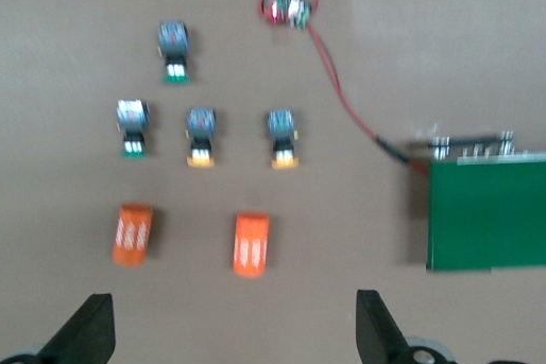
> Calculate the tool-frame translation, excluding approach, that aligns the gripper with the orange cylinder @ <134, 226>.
Go 17.2cm to the left and 8.7cm down.
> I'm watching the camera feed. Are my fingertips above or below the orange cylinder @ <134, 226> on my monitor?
The fingertips appear below the orange cylinder @ <134, 226> in the photo.
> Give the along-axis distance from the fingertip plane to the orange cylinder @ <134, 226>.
Looks like 40.6cm.
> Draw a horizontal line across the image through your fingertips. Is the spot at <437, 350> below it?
Yes.
